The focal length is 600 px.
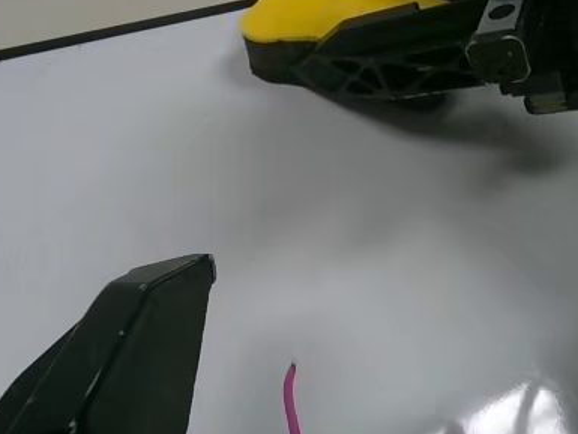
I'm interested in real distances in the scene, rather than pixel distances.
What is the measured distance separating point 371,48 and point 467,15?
2.9 cm

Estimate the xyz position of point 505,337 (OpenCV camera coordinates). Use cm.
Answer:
(6.1, 3.4, 16.0)

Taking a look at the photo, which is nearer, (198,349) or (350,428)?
(198,349)

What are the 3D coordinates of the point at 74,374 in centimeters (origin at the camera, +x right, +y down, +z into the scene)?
(-2.3, 1.7, 6.6)

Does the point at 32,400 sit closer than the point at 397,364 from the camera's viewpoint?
Yes

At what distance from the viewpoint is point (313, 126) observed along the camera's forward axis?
200 mm

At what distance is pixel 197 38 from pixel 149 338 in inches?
6.51

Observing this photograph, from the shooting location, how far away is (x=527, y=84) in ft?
0.49

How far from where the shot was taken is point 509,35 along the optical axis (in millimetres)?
124

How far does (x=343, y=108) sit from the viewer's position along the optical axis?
0.20 m

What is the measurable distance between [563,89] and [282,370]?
0.10 m

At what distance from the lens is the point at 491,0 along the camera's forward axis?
0.14 m

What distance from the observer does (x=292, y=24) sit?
189 mm

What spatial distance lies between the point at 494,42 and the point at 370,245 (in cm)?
7.0

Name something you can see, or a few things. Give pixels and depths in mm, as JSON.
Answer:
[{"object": "eraser", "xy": [311, 8], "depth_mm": 188}]

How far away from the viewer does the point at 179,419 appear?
8.6 centimetres

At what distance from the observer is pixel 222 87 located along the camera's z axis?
20.7cm
